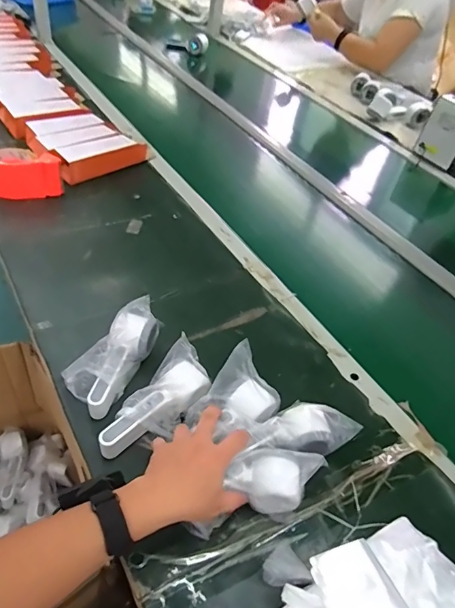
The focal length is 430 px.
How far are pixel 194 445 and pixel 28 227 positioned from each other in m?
0.592

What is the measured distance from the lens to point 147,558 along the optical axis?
43.2 centimetres

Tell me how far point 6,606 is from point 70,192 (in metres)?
0.804

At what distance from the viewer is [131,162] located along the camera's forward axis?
1.044 metres

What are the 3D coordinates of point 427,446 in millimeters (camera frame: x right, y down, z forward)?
(273, 199, 611)

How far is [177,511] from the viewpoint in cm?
39.7

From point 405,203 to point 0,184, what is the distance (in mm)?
1090

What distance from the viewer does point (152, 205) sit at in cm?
94.8

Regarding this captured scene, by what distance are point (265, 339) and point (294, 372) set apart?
0.072 m

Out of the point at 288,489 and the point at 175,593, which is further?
the point at 288,489

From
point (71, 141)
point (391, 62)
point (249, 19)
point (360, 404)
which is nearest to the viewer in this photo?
point (360, 404)

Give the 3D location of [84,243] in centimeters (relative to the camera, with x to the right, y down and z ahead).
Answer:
(-27.5, -11.2, 82.0)

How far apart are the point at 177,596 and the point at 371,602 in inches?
7.39

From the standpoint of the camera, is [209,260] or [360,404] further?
[209,260]

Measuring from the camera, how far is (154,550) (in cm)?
43.9

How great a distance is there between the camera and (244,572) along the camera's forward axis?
0.440 meters

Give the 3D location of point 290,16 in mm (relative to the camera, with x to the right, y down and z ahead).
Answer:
(238, -1152, 1971)

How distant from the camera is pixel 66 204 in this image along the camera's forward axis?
894 mm

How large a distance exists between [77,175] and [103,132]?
145 mm

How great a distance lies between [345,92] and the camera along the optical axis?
1618 mm

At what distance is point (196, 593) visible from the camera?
0.417 meters

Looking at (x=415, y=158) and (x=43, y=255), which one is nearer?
(x=43, y=255)

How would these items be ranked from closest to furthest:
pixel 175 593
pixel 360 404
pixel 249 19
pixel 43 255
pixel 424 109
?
pixel 175 593
pixel 360 404
pixel 43 255
pixel 424 109
pixel 249 19
